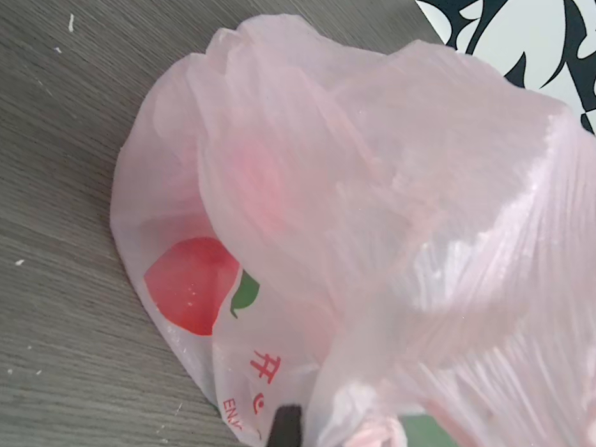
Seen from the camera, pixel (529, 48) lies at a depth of 683 mm.
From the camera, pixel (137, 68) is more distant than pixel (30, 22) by 40 mm.
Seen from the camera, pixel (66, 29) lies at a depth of 220 mm.
